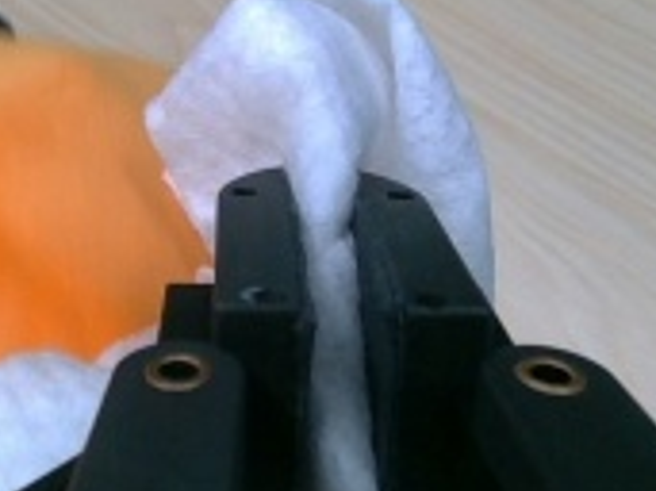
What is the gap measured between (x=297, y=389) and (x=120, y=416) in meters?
0.018

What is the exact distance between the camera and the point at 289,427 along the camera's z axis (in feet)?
0.253

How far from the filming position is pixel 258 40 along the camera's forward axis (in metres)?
0.100

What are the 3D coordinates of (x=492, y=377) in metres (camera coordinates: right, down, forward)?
(0.013, 0.011, 0.071)

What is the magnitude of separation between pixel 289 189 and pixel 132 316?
2.7cm

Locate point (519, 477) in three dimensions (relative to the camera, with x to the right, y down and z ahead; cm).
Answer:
(1.3, 1.6, 6.3)

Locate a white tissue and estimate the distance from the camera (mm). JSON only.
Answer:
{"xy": [339, 101], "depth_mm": 101}

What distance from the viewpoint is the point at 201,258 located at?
0.119 m

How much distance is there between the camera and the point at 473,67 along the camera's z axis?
280 mm

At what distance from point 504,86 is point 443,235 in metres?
0.196

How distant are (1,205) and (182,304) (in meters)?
0.031

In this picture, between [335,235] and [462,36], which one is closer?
[335,235]

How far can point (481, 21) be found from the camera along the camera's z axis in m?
0.294

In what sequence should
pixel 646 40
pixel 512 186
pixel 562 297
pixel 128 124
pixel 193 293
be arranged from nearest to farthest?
pixel 193 293, pixel 128 124, pixel 562 297, pixel 512 186, pixel 646 40

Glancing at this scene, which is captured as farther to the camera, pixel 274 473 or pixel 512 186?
pixel 512 186

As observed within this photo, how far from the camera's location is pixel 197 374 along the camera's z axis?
71mm

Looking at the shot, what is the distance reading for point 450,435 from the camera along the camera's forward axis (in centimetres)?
7.9

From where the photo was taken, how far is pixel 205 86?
0.357ft
